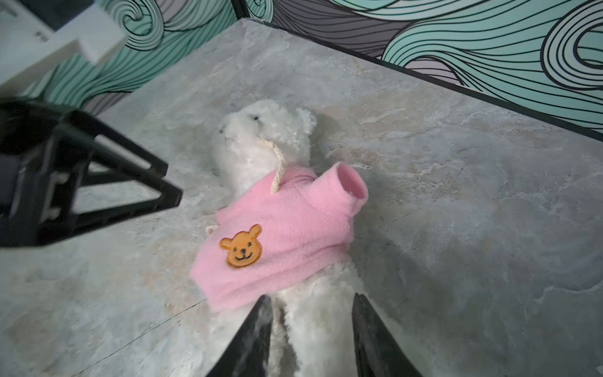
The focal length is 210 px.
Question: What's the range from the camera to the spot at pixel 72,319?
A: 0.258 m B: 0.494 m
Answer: A

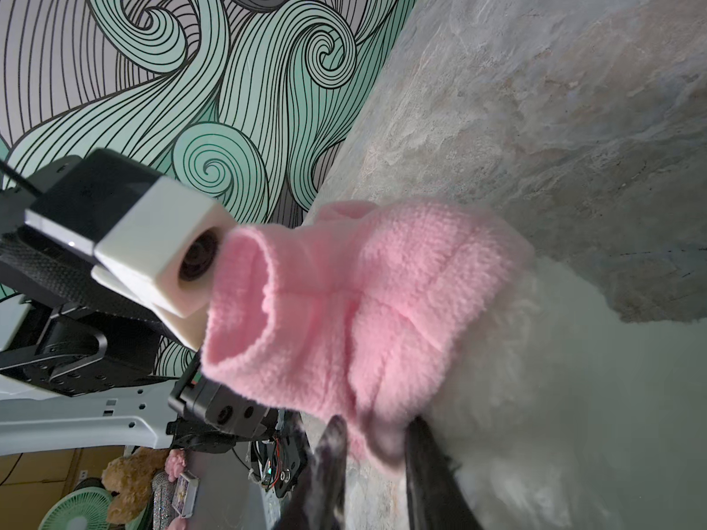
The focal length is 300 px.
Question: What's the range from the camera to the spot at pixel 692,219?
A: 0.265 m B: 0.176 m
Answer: B

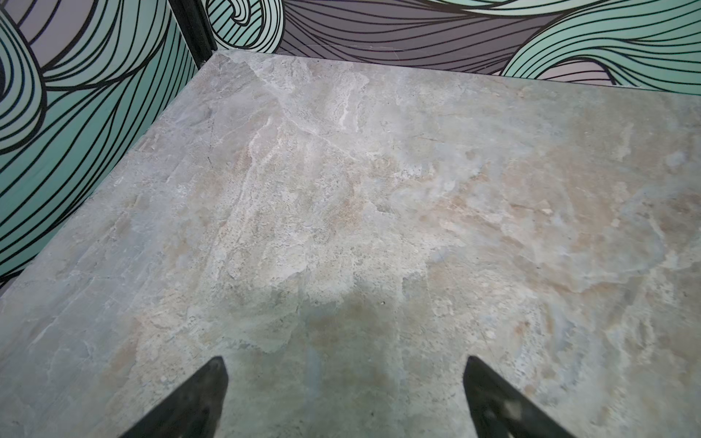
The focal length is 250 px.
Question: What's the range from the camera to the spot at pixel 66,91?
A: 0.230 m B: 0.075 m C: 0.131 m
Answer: A

